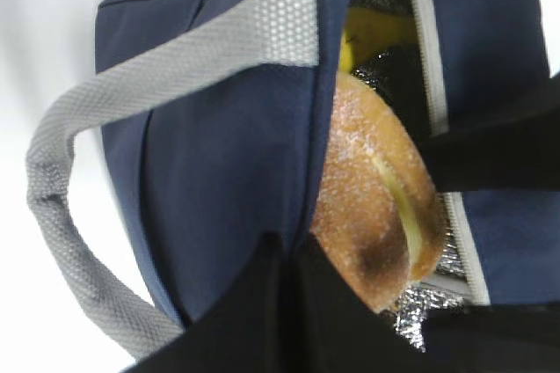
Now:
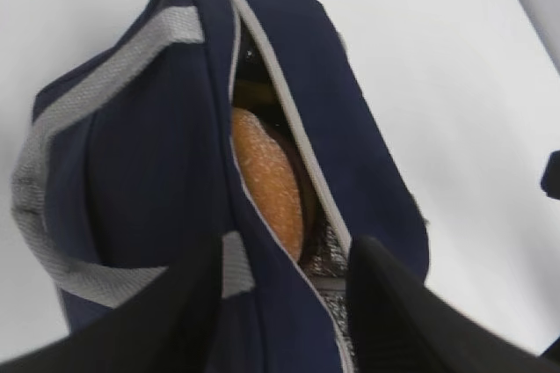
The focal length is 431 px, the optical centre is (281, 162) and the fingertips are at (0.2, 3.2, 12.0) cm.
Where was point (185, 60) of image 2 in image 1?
[278, 93]
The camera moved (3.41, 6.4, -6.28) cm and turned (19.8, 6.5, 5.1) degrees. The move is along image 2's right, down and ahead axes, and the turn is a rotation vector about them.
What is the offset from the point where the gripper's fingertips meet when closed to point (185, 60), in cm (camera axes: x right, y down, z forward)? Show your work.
Same point in image 1: (278, 93)
Lens distortion: small
With the camera's turn undone = (278, 93) rotated by (-19.8, -6.5, -5.1) degrees = (229, 246)
Shift in y = 246 - 60 = 186 px
Pixels from centre = 246 - 162 = 84 px
Depth = (focal length * move down - pixels from centre * move ahead) / shift = (431 * 6.4 - 84 * (-6.28)) / 186 = (2758.4 - (-527.52)) / 186 = 3285.92 / 186 = 17.7 cm
Right of the camera = (x - centre x) * depth / focal length = (185 - 281) * 17.7 / 431 = -3.9 cm
Down from the camera = (y - centre y) * depth / focal length = (60 - 162) * 17.7 / 431 = -4.2 cm
Offset = (right, down, depth) - fingertips = (-3.9, -4.2, 17.7) - (0.2, 3.2, 12.0) = (-4.1, -7.4, 5.7) cm
Between the fingers? no
